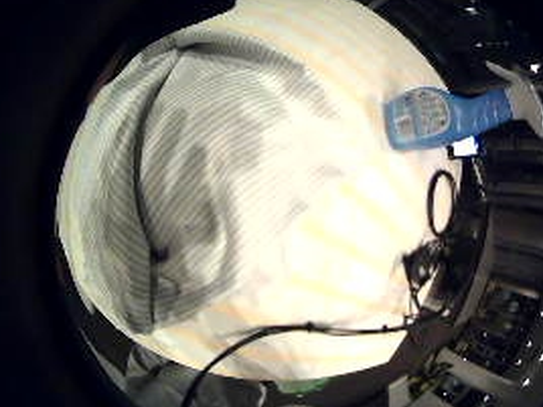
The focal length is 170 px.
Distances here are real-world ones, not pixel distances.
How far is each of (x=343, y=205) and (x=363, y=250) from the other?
0.230ft

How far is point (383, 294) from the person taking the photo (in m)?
0.201

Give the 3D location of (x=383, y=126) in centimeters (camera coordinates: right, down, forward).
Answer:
(16.3, -12.5, 19.7)

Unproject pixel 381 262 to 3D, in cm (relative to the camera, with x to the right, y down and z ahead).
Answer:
(16.1, 8.8, 19.7)

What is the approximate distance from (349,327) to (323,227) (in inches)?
6.92

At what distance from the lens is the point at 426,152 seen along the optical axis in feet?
0.697

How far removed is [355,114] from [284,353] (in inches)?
14.25

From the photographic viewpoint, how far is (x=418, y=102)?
13.1 cm

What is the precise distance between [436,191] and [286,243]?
0.327 m

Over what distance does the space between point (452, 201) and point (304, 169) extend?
1.331 feet

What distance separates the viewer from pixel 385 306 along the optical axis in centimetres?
20.4

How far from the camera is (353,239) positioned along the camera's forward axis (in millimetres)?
189

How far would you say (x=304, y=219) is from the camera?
0.178 meters

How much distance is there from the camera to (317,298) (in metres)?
0.180

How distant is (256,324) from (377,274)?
0.188 m

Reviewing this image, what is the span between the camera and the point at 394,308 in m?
0.209

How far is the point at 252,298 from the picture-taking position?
16.8 centimetres

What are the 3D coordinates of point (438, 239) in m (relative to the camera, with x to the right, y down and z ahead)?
(0.336, 0.071, 0.211)
